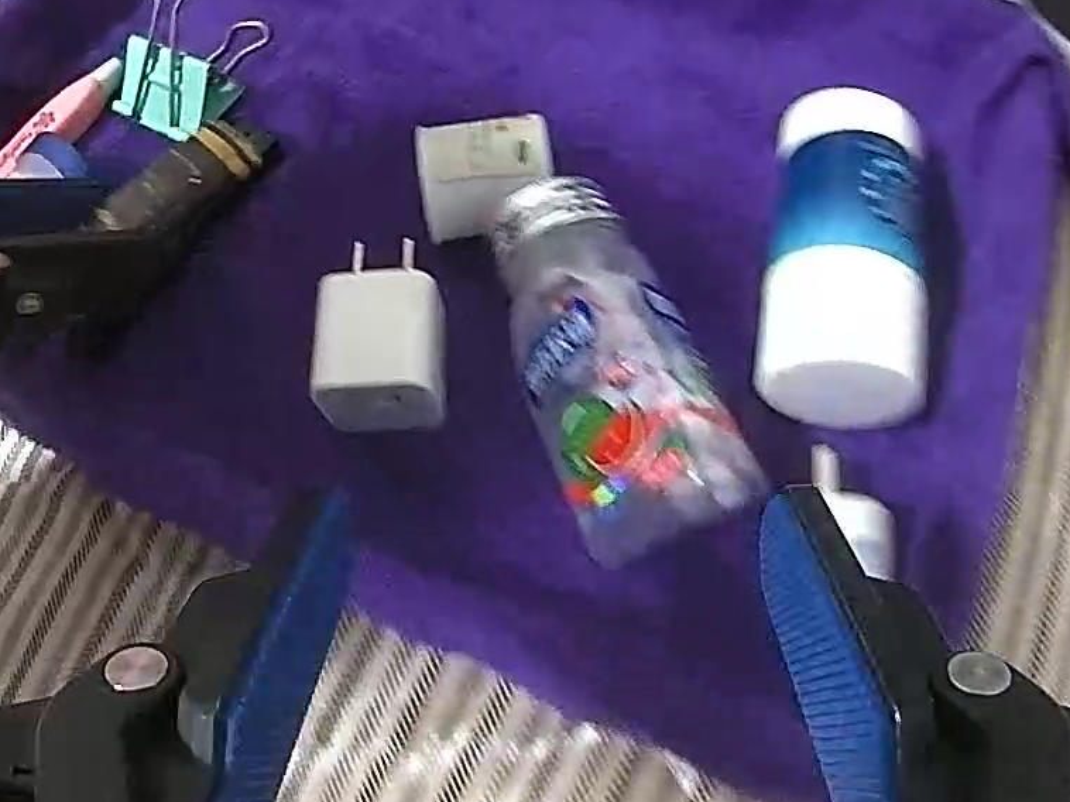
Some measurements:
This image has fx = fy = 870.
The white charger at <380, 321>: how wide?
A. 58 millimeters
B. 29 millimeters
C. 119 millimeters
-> B. 29 millimeters
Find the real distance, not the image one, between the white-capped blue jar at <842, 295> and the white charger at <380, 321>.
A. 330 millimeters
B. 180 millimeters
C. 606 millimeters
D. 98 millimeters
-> D. 98 millimeters
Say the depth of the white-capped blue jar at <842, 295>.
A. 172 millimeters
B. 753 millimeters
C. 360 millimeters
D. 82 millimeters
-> A. 172 millimeters
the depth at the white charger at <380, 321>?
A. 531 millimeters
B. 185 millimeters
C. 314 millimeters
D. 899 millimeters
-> B. 185 millimeters
